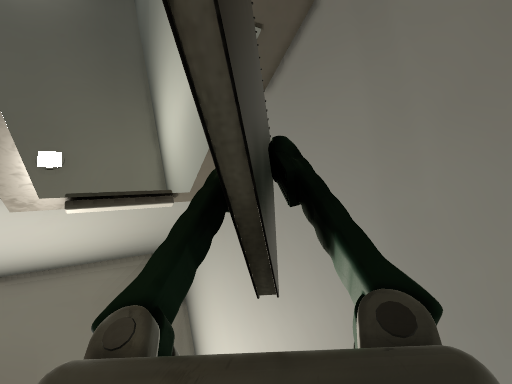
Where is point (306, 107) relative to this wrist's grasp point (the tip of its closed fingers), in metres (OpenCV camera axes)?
(0.126, -0.196, 0.476)

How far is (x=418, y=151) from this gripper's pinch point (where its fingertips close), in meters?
0.370

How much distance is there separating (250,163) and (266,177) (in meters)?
0.056

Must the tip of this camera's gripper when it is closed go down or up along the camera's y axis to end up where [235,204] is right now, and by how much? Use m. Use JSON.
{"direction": "down", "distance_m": 0.026}

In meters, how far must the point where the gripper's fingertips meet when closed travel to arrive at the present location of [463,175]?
0.361

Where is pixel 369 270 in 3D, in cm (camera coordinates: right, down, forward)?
(3.6, 2.5, 8.0)

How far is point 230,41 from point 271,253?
0.264ft

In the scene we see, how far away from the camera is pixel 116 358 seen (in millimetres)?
62

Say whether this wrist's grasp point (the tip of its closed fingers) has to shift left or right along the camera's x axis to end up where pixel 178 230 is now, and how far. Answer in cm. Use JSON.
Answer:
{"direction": "left", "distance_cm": 3.8}

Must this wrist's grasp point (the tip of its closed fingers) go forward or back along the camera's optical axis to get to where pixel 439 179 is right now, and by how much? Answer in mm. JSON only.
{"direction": "forward", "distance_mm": 225}

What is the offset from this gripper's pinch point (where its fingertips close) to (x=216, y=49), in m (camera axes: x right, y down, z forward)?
(-0.012, -0.009, -0.120)

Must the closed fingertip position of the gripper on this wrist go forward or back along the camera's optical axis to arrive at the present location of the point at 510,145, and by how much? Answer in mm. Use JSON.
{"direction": "forward", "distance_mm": 154}

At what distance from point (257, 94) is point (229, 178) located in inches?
2.72

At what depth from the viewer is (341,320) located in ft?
1.910

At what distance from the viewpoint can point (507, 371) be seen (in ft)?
1.118

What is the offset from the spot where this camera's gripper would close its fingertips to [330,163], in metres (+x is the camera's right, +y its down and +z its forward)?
(0.170, -0.045, 0.415)

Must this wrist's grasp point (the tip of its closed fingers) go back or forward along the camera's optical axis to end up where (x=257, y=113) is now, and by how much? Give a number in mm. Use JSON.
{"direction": "back", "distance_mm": 59}

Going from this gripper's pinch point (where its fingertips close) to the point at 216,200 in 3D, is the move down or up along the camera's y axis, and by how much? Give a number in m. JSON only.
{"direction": "down", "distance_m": 0.026}

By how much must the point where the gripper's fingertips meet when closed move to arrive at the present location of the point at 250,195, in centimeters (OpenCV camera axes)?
(-0.6, 2.3, -9.3)

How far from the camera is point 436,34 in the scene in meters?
0.395
